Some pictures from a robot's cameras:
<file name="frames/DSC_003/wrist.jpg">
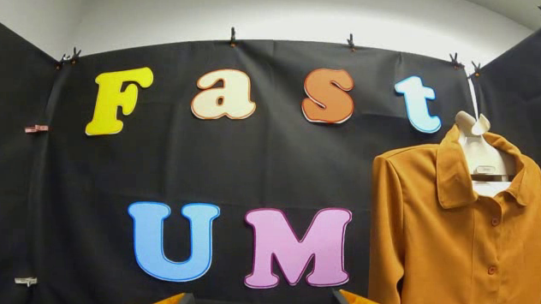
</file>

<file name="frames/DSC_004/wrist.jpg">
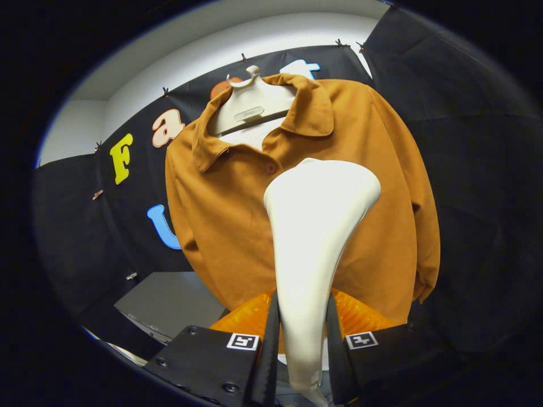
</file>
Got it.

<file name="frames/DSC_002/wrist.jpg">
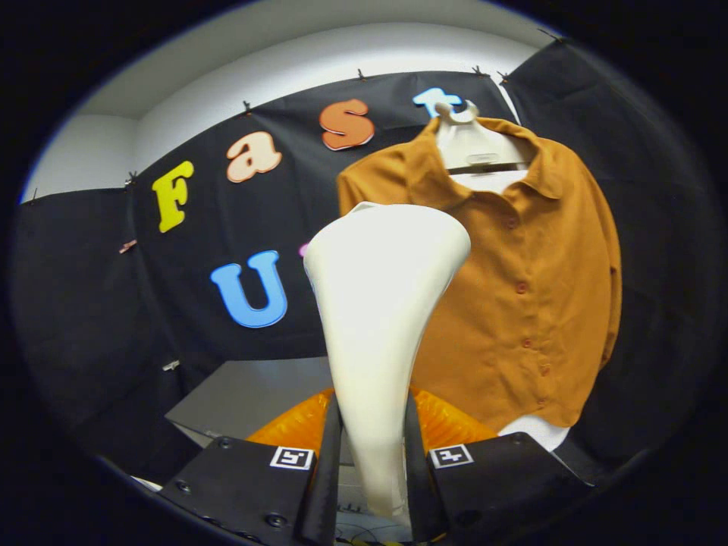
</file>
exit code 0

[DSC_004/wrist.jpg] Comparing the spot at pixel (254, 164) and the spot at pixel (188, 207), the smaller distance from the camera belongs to the spot at pixel (254, 164).
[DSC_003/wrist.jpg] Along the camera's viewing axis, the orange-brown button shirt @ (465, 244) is 36.1 centimetres out.
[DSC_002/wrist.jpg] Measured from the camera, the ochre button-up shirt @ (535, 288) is 27.1 centimetres away.
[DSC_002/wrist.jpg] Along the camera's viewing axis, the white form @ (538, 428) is 26.8 centimetres out.
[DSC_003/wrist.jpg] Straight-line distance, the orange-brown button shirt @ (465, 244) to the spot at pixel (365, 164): 62.5 centimetres.
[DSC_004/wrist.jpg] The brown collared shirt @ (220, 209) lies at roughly 27.7 centimetres from the camera.
